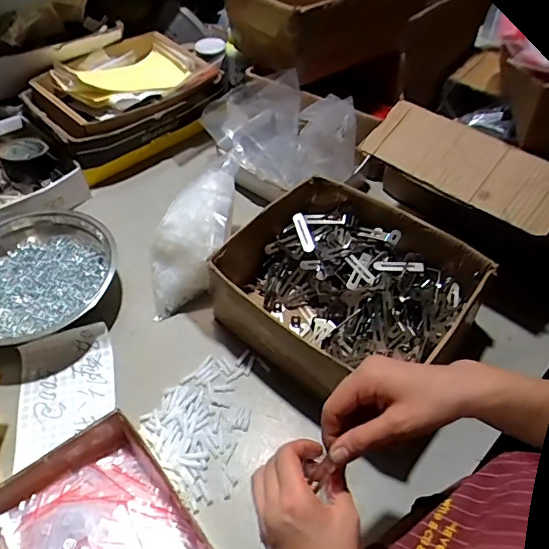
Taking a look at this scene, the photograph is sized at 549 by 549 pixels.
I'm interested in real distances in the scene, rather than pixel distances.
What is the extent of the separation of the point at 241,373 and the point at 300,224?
251 mm

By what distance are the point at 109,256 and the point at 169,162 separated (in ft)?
0.934

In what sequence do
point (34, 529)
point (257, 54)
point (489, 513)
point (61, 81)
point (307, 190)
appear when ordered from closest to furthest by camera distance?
1. point (489, 513)
2. point (34, 529)
3. point (307, 190)
4. point (61, 81)
5. point (257, 54)

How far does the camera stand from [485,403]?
15.95 inches

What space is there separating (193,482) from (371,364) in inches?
11.79

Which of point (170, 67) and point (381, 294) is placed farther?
point (170, 67)

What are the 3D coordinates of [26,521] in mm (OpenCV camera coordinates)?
(-267, 266, 526)

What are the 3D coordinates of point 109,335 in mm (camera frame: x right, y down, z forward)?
(-239, 89, 709)

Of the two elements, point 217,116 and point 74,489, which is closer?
point 74,489

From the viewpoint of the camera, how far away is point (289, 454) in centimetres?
43.4

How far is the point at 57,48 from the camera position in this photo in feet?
3.113

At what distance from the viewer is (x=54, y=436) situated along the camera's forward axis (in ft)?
2.063

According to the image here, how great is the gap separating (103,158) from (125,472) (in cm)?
59.8

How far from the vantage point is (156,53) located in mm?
1054

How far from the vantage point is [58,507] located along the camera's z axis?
0.530 m

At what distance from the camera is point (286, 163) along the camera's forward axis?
0.951 metres

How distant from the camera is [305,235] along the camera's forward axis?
0.766 metres

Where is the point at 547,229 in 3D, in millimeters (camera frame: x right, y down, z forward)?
(358, -59, 640)

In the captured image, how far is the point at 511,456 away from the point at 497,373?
0.076 metres

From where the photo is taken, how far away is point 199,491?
580mm

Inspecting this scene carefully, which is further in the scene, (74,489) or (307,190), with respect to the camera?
(307,190)

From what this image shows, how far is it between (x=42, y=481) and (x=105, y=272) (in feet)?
1.076

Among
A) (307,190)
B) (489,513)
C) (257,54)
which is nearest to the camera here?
(489,513)
